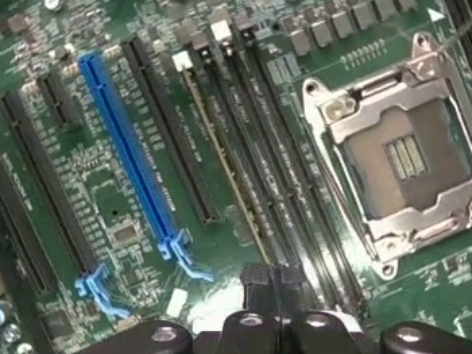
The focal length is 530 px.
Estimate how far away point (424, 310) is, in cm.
25.7
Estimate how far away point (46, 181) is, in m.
0.239
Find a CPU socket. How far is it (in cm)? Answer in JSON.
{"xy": [401, 142], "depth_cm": 24.9}
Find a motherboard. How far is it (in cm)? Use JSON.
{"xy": [190, 104], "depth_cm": 24.6}
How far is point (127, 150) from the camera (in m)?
0.238
